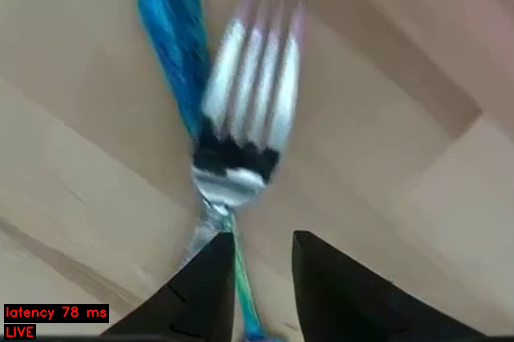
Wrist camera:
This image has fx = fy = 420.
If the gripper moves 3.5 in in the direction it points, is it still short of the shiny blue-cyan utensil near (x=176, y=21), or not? Nope.
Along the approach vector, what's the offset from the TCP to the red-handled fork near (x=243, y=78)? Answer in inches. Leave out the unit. 1.3
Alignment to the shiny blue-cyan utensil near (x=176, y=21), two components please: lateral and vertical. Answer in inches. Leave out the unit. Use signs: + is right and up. -1.0, 2.1
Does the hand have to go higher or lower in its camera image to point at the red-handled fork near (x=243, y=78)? up
